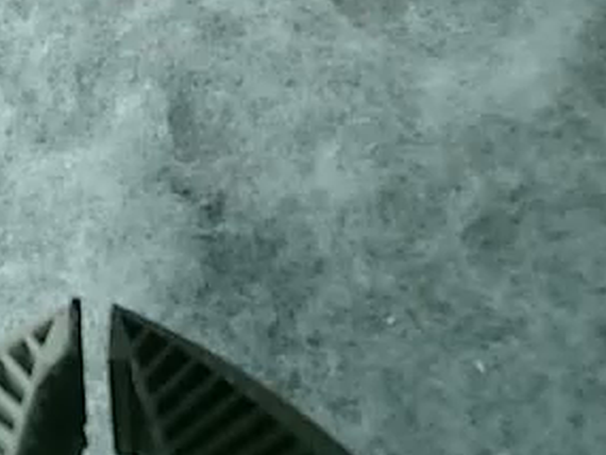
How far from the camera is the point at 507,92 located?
14.0 cm

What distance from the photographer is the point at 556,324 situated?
139 millimetres

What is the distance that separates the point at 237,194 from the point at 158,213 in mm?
12

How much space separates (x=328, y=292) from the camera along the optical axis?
0.464ft

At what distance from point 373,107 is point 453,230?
21 mm

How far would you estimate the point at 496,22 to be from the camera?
5.56 inches

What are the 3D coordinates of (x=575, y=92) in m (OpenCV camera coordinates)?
(0.037, -0.019, 0.140)

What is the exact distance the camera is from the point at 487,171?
140mm

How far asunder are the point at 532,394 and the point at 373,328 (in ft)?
0.074

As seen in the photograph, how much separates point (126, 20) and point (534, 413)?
8.1 centimetres

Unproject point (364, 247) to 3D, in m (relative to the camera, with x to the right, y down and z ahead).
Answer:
(0.009, 0.003, 0.141)

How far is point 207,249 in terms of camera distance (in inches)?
5.65

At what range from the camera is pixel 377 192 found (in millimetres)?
141

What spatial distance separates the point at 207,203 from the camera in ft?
0.470

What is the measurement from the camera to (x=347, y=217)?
0.464 ft

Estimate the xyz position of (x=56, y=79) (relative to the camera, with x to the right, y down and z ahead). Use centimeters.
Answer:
(-3.9, -2.3, 14.8)

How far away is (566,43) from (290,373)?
60 mm

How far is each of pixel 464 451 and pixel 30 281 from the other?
0.068 metres
